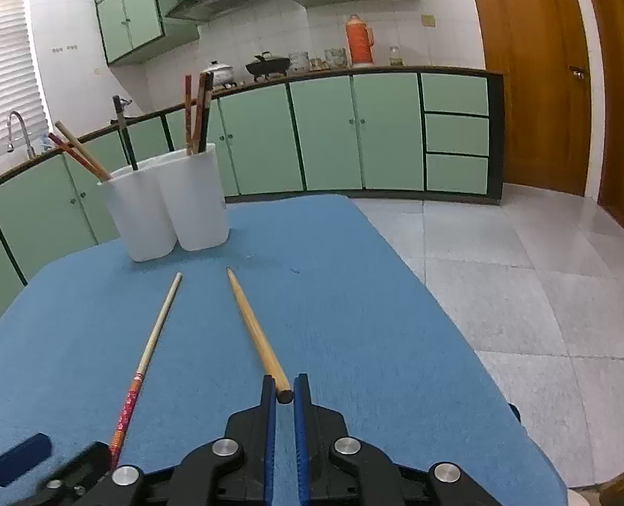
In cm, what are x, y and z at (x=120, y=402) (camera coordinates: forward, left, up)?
(18.6, 13.9, -10.5)

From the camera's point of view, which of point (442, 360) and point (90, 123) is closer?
point (442, 360)

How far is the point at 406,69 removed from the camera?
1.485 metres

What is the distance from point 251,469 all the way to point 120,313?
0.961 ft

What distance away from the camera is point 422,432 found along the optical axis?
15.1 cm

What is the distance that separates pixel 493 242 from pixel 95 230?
6.694 feet

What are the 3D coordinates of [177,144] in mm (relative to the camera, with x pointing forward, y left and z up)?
(2096, 942, 815)

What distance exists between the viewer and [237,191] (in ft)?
7.160

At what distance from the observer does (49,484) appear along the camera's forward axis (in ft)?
0.236

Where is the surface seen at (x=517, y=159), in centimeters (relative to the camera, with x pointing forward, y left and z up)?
(198.9, -153.4, 74.7)

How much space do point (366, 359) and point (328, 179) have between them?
182.9 centimetres

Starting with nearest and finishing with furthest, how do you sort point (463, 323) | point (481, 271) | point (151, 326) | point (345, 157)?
1. point (151, 326)
2. point (463, 323)
3. point (481, 271)
4. point (345, 157)

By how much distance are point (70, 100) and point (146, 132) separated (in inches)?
29.42

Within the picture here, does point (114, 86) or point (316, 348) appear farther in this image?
point (114, 86)

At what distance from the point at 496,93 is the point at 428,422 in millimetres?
1832

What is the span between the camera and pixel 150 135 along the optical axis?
6.278 ft

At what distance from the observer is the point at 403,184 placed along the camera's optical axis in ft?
6.008

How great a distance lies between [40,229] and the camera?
3.832 feet

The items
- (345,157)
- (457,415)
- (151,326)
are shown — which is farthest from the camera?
(345,157)

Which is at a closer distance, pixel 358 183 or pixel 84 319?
pixel 84 319

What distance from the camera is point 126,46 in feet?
6.036

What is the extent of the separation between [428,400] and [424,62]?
2339mm

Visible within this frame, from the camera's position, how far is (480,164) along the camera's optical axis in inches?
63.85
